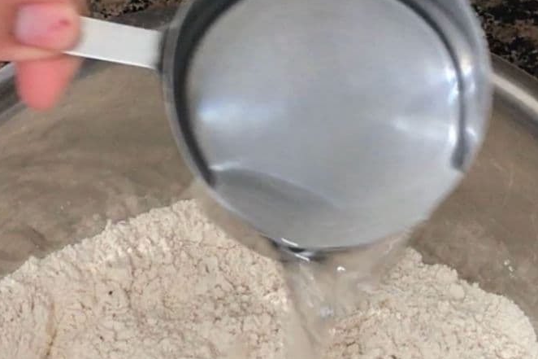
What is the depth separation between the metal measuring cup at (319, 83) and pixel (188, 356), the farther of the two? Roughly 8.8 centimeters
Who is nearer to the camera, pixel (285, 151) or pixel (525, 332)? Pixel (285, 151)
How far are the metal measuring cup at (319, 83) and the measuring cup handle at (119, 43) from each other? Roughly 5.2 centimeters
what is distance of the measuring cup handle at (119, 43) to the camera Roughly 39.0 centimeters
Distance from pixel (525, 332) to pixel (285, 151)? Roughly 12.4 centimeters
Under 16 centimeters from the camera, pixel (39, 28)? No
